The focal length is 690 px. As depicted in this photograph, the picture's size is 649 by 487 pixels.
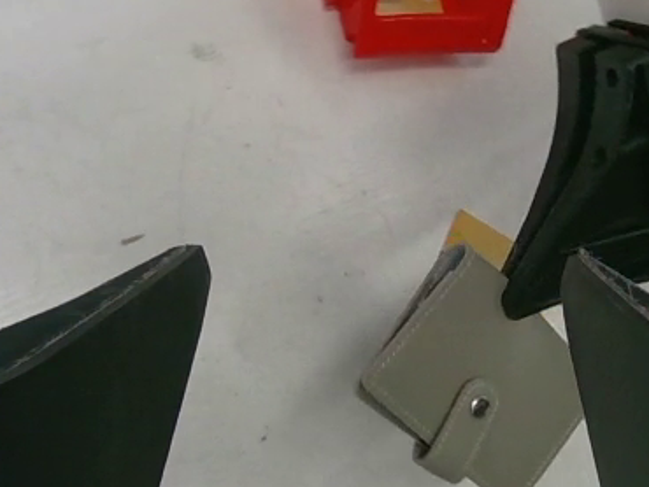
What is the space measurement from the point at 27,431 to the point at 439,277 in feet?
0.728

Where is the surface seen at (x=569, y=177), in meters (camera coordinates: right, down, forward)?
(0.106, -0.028, 0.289)

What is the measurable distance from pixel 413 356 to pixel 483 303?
0.041m

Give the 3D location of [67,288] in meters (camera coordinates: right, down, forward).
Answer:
(-0.134, 0.023, 0.383)

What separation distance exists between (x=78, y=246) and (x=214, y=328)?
0.086 m

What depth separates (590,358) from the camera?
12.4cm

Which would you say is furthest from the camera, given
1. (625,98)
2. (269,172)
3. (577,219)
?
(269,172)

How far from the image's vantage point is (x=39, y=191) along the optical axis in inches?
15.34

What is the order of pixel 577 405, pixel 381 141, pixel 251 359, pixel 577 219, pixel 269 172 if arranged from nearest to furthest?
pixel 577 219, pixel 577 405, pixel 251 359, pixel 269 172, pixel 381 141

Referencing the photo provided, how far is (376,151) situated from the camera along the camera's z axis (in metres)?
0.465

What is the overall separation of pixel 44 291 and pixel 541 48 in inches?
15.93

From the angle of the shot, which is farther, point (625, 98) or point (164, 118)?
point (164, 118)

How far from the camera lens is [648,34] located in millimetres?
259

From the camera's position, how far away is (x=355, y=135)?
462 millimetres

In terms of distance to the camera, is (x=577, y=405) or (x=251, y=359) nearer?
(x=577, y=405)

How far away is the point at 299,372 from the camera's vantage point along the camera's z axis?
41.1 cm

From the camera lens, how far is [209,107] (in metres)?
0.434

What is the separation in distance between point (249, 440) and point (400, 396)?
0.489ft

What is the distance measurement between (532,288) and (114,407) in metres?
0.218

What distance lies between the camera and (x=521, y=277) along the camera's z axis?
0.961 feet

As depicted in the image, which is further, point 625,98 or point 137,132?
point 137,132

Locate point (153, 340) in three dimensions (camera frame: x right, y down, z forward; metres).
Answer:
(-0.029, 0.017, 0.126)

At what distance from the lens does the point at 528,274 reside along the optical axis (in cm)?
29.1
